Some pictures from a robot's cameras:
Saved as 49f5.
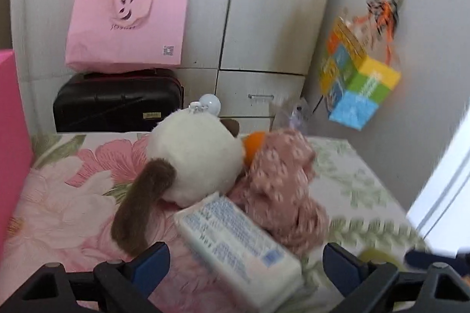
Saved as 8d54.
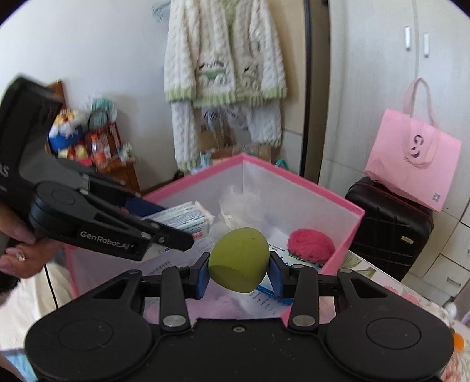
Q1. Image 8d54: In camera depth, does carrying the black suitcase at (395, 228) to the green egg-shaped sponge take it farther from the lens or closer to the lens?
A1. closer

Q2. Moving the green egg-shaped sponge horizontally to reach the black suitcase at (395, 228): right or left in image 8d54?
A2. right

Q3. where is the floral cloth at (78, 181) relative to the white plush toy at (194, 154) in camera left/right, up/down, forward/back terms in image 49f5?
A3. left: 11.1 centimetres / down: 1.8 centimetres / forward: 3.1 centimetres

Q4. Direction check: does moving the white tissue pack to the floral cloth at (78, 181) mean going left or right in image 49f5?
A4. left

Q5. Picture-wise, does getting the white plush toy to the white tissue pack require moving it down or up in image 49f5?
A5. down

